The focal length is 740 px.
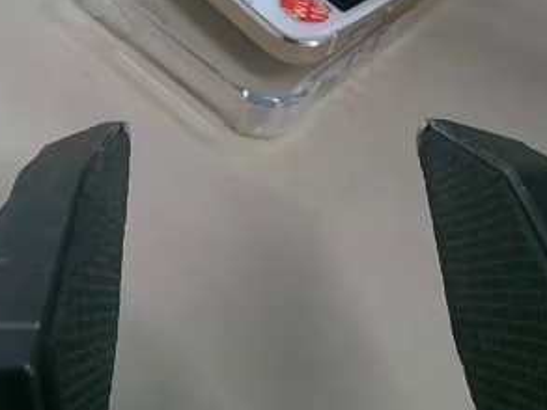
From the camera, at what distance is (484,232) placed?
85 millimetres

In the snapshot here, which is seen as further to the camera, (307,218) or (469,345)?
(307,218)

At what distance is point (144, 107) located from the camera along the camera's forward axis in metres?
0.15

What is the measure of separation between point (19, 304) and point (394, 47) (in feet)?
0.44

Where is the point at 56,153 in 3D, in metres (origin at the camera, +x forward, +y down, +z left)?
(0.089, -0.006, 0.027)

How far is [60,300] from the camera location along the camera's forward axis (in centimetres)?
6.5

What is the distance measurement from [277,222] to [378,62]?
5.4cm

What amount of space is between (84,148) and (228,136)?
0.207 ft

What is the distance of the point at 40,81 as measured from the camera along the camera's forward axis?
0.15m

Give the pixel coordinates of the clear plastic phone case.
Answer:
(172, 49)

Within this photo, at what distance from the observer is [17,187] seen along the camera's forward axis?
3.08 inches

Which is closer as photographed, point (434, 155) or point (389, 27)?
point (434, 155)

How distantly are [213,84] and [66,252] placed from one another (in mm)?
95

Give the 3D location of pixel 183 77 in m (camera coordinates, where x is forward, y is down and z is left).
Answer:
(0.158, -0.028, 0.020)

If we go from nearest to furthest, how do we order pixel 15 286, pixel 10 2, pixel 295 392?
pixel 15 286 → pixel 295 392 → pixel 10 2

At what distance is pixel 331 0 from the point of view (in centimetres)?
15.7

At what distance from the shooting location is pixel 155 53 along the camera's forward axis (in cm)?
16.0

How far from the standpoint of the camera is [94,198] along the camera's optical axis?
0.268ft
